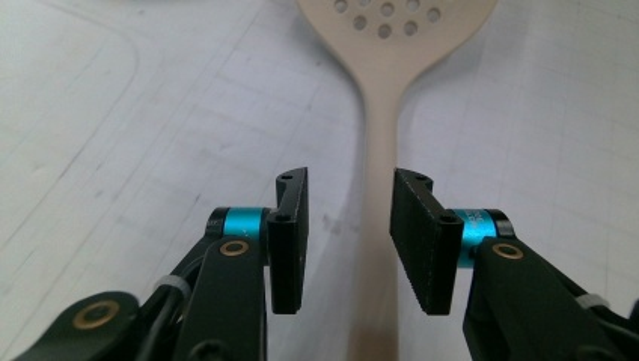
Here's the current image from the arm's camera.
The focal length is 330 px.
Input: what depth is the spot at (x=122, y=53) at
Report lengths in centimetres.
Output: The depth is 16.1 centimetres.
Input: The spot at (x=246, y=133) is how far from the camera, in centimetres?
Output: It's about 14.8 centimetres away.
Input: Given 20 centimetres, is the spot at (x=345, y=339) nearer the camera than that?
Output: yes
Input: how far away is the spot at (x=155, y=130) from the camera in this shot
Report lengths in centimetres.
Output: 14.6 centimetres, roughly.
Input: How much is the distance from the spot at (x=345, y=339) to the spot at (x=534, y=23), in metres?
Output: Roughly 0.199 metres in a straight line.
